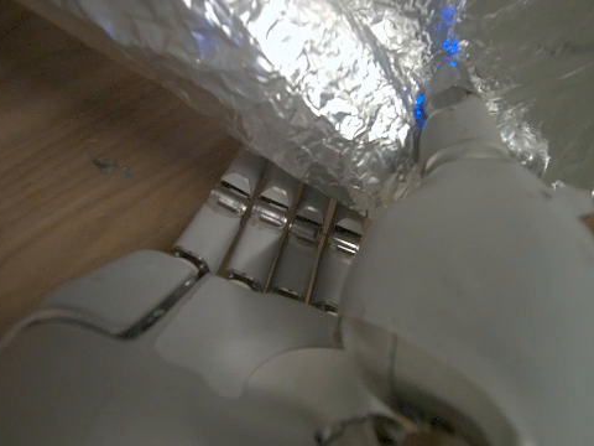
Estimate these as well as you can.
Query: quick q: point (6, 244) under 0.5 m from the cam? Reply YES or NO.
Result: YES.
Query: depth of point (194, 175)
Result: 21.2 cm.
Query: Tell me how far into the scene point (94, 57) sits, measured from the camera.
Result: 18.5 cm.
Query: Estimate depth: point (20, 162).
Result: 18.6 cm.
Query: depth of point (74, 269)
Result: 20.7 cm.
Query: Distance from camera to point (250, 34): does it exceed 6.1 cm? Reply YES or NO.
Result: YES.
